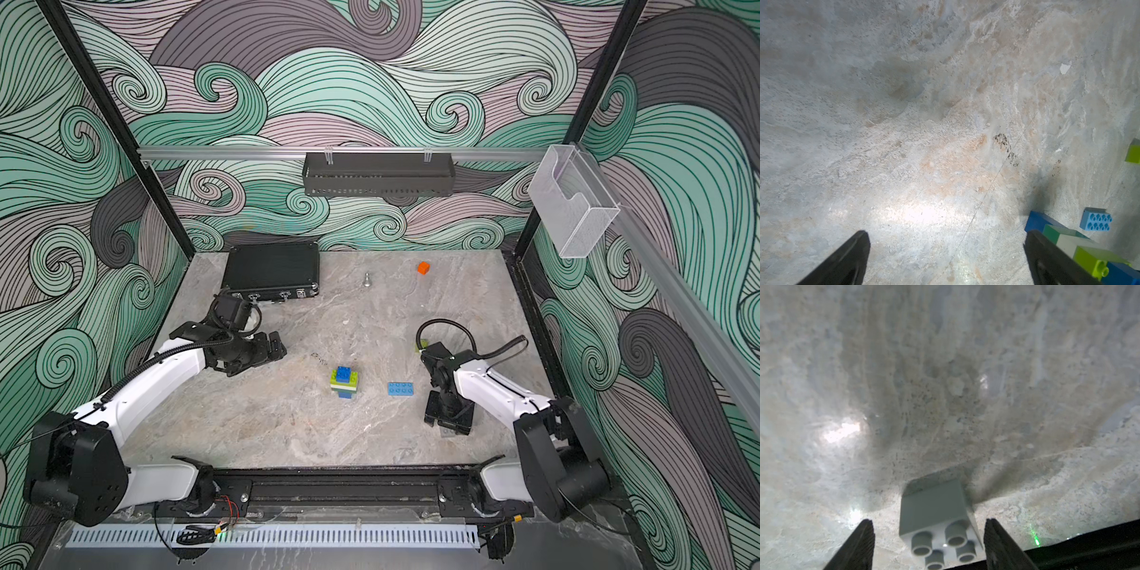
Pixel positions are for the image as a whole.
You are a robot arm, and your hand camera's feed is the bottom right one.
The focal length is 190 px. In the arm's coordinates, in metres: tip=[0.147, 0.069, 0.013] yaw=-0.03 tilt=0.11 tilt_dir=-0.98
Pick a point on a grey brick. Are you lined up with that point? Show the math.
Grey brick: at (937, 518)
Going straight down, the gripper lands at: (927, 529)
Error right in the picture ≈ 0.003 m
Error up in the picture ≈ 0.018 m
Picture right, in the arm's axes = (cos(yaw), sin(yaw)) = (cos(-0.03), sin(-0.03)) = (1.000, -0.030)
Picture up, in the arm's axes = (-sin(yaw), cos(yaw)) = (0.030, 1.000)
Move = error right × picture right + error up × picture up = 0.003 × (1.000, -0.030) + 0.018 × (0.030, 1.000) = (0.004, 0.018) m
New position = tip + move = (0.147, 0.069) + (0.004, 0.018) = (0.151, 0.087) m
Distance to move = √(0.004² + 0.018²) = 0.018 m
Lined up (within 0.02 m)? 0.018 < 0.02, so yes
